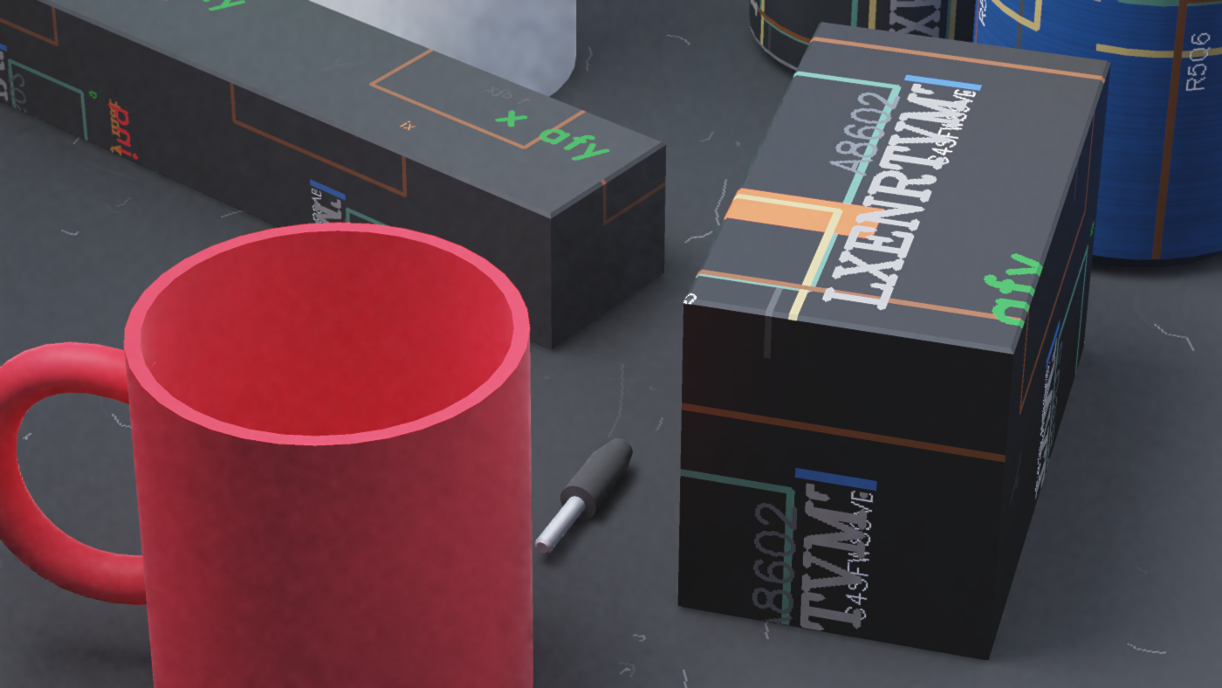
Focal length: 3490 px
Q1. Identify the one closer to the camera: the plug at pixel (587, 491) or the point at (483, 408).
A1. point at (483, 408)

Q2. Identify the one closer to the camera: the point at (823, 498) or the point at (949, 31).
A2. point at (823, 498)

Q3. Identify the one closer to the camera: the point at (957, 29) or the point at (361, 566).
A3. point at (361, 566)

Q4. Report the depth value at the mug at pixel (311, 515). I need it in millimeters.
A4. 644

Q5. Quick check: how far is the plug at pixel (587, 491) from the mug at pixel (311, 515) (millimeters)?
A5. 124

